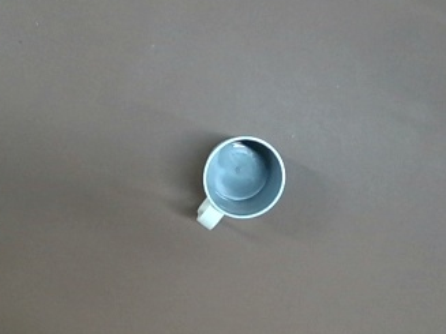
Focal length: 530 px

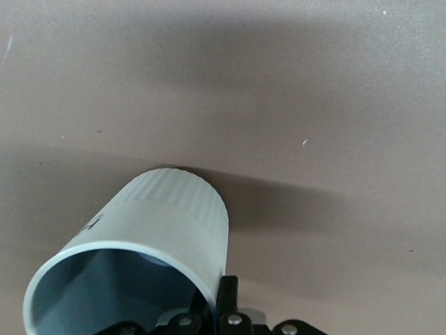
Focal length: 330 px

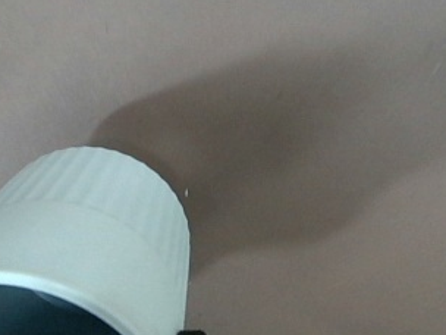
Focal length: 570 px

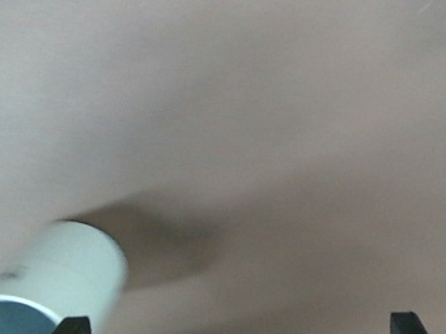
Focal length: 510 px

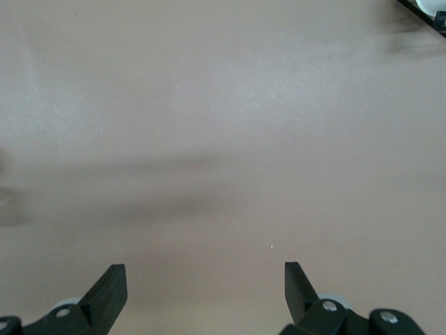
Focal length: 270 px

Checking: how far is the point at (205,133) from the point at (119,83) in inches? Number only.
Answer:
7.9
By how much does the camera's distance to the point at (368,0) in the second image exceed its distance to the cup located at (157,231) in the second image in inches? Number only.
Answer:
1.0
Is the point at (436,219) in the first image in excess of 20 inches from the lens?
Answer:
Yes
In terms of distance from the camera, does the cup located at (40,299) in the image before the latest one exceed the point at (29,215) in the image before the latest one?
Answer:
No
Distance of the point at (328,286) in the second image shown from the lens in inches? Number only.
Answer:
8.8
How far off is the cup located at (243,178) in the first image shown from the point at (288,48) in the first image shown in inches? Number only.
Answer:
6.3
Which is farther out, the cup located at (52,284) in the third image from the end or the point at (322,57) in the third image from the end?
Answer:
point at (322,57) in the third image from the end
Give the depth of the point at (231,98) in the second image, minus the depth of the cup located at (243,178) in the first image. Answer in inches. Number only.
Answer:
-16.7
